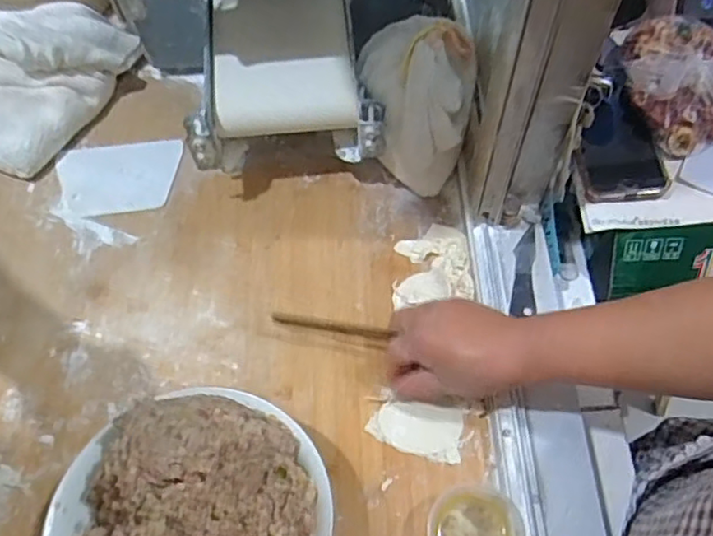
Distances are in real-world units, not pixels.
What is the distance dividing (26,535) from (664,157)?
2.134ft

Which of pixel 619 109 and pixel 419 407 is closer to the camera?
pixel 419 407

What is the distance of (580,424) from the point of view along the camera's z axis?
1.641 feet

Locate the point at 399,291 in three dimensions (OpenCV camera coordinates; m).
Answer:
(0.042, 0.023, 0.590)

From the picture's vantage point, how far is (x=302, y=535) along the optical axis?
437 millimetres

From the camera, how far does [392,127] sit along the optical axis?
0.587 m

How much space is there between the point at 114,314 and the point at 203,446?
0.241m

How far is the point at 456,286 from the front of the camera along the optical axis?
580mm

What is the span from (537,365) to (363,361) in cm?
17.6

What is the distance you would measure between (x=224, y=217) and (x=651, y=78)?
0.444m

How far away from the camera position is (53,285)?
1.991 feet

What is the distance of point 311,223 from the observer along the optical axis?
2.082 feet

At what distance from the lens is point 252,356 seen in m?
0.567

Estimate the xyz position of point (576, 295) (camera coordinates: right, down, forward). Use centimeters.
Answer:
(22.4, 2.8, 61.3)

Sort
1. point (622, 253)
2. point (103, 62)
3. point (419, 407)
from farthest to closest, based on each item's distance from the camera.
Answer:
point (103, 62) → point (622, 253) → point (419, 407)

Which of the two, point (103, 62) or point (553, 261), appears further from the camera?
point (103, 62)

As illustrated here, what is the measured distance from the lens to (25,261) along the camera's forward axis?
2.034ft

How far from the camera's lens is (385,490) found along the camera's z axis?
1.648ft

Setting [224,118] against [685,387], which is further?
[224,118]

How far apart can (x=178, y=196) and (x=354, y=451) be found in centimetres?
32.0

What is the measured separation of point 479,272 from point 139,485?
336 millimetres

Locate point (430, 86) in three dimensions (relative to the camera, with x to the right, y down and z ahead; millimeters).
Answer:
(66, -159, 550)

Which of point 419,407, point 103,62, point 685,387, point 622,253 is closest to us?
point 685,387
